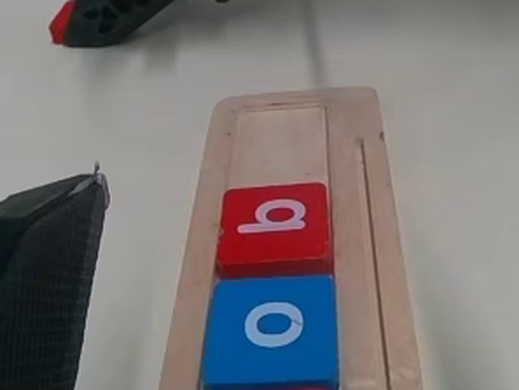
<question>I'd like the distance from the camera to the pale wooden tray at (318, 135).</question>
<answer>22.8 cm</answer>
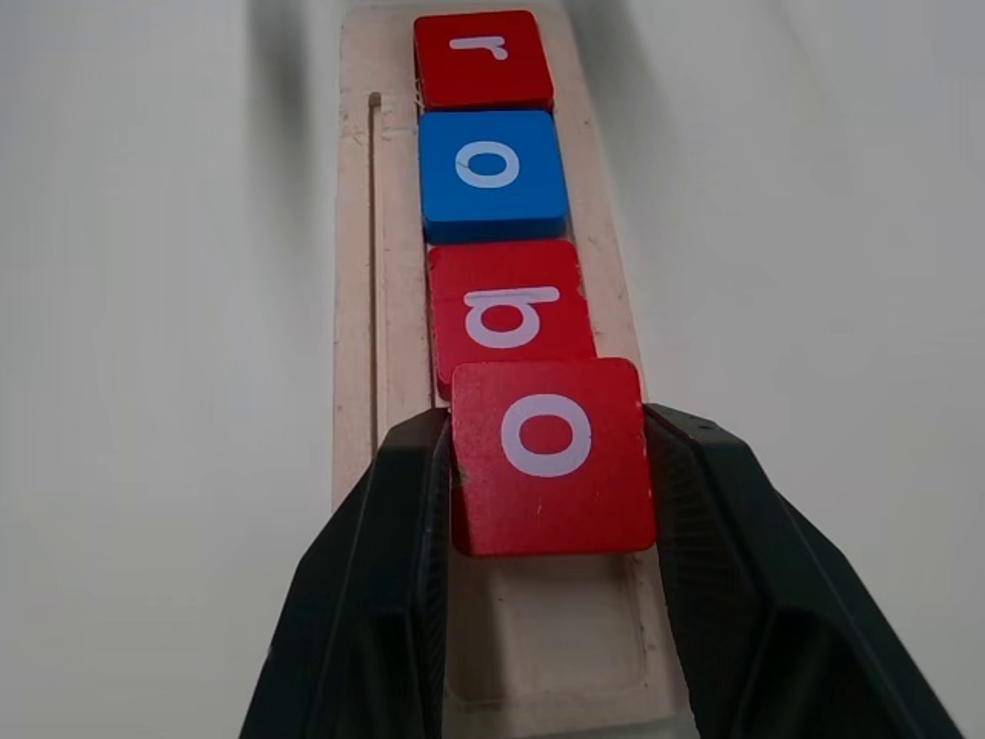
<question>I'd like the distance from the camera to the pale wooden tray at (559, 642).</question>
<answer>10.6 cm</answer>
